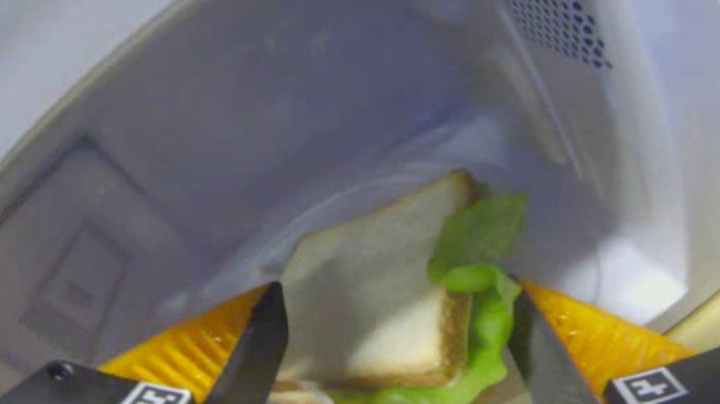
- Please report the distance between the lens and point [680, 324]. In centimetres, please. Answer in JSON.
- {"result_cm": 16.9}
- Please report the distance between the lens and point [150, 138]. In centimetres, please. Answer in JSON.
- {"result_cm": 34.3}
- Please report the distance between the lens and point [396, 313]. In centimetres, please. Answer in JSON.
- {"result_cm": 14.6}
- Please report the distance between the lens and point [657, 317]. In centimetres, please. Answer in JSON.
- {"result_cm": 15.3}
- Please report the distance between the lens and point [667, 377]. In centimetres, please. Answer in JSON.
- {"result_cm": 7.2}
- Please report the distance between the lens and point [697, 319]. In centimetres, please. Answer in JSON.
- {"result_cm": 16.7}
